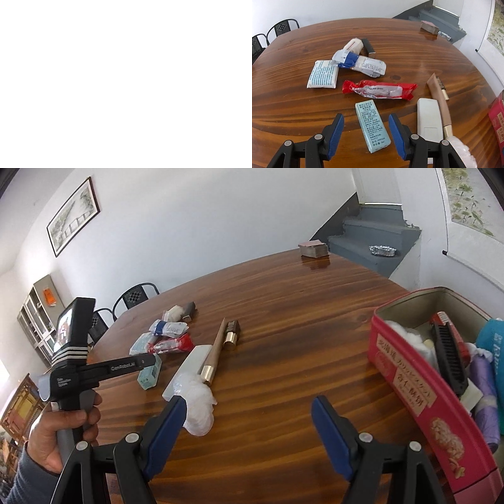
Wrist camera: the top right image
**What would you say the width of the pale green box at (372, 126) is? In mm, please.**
I'd say 27 mm.

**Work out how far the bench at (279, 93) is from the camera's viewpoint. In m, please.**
I'd say 0.177 m.

